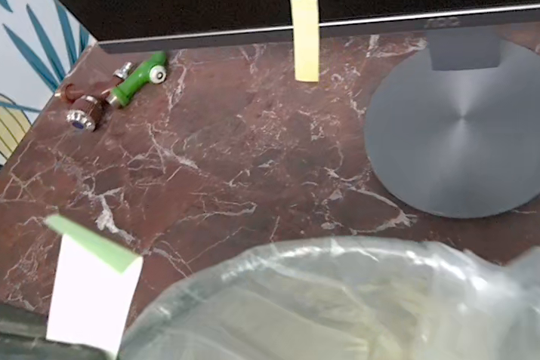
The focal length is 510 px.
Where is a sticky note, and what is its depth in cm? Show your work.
Location: (99, 272)
Edge pixels: (66, 342), (97, 233)
Size in the image = √((97 − 66)² + (342 − 233)²) = 113 px
Real size ≈ 3.1 cm
Depth = focal length × real size ÷ size in the image = 510 × 3.1 ÷ 113 = 14.0 cm
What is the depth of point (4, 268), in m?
0.612
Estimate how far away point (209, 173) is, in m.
0.585
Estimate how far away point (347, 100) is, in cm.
57.4
